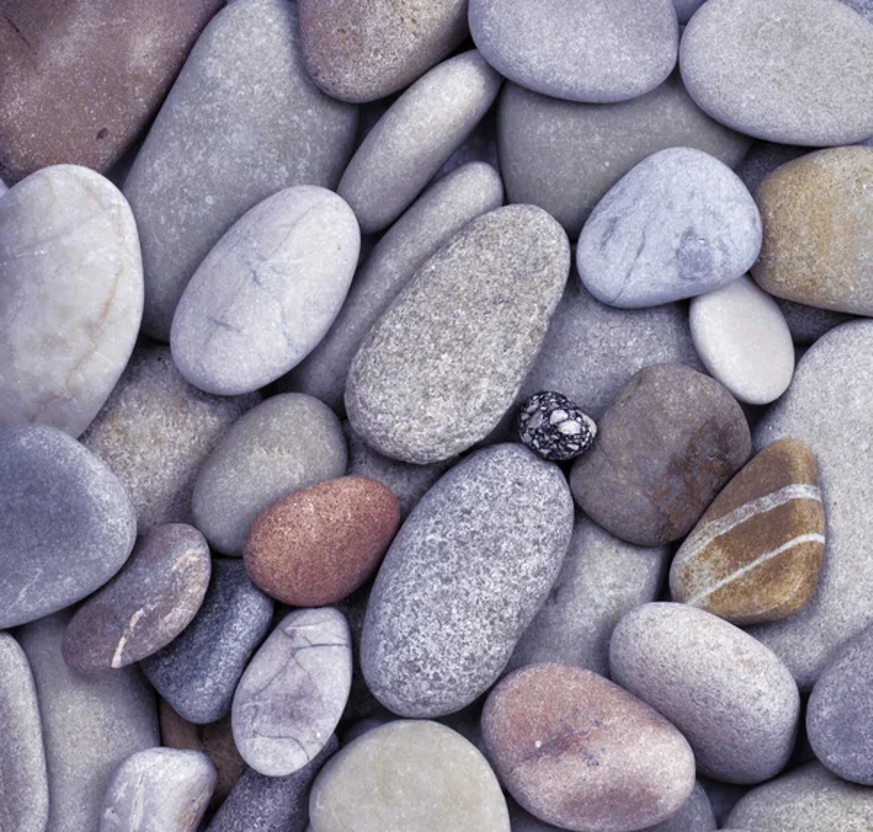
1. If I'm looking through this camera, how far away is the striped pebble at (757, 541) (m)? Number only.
0.371
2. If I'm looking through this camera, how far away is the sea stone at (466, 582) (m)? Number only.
0.367
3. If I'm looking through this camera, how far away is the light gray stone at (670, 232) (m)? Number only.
0.377
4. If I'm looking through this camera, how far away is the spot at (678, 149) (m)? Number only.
0.381
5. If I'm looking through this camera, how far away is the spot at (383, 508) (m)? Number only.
0.377
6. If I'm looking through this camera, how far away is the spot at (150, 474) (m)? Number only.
0.393
